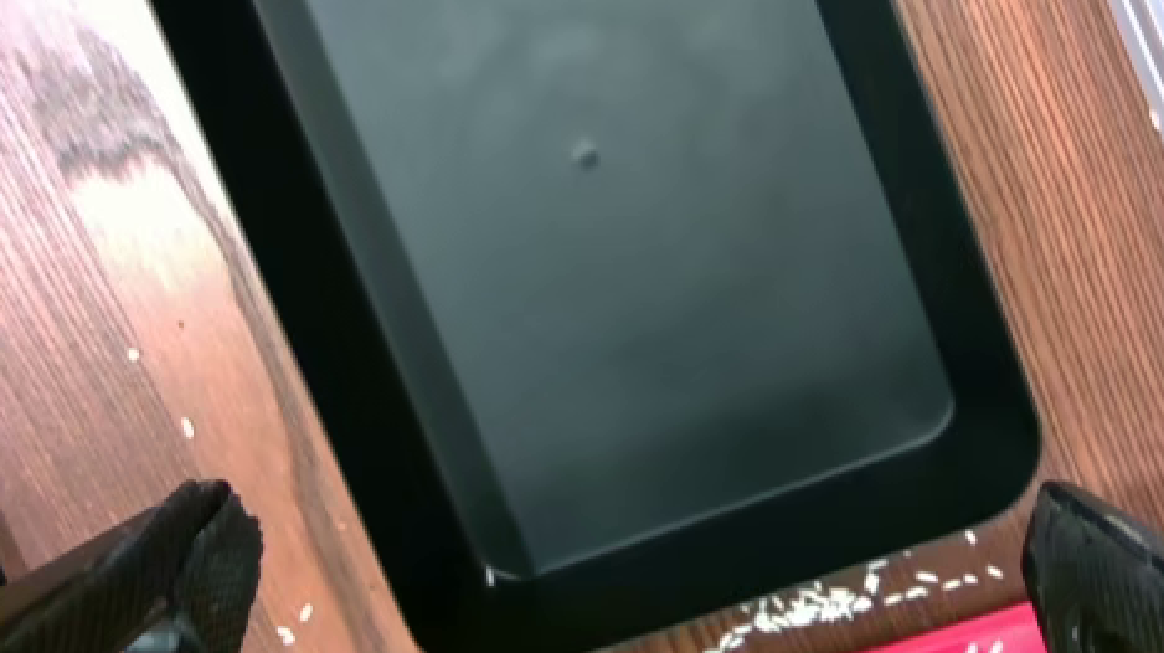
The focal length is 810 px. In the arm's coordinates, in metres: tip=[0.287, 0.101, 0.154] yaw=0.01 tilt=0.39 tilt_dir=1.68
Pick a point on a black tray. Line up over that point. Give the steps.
Black tray: at (522, 1)
Where the gripper would land: (661, 309)
Gap right in the image ≈ -0.045 m
Gap up in the image ≈ 0.098 m
Image right, in the arm's axes = (cos(yaw), sin(yaw)) = (cos(0.01), sin(0.01)) = (1.000, 0.010)
Image up, in the arm's axes = (-sin(yaw), cos(yaw)) = (-0.010, 1.000)
Move = gap right × image right + gap up × image up = -0.045 × (1.000, 0.010) + 0.098 × (-0.010, 1.000) = (-0.046, 0.098) m
Goal = tip + move = (0.287, 0.101) + (-0.046, 0.098) = (0.241, 0.199) m
Distance to move = √((-0.046)² + 0.098²) = 0.108 m
Lined up to begin with (within 0.02 m)? 0.108 ≥ 0.02, so no
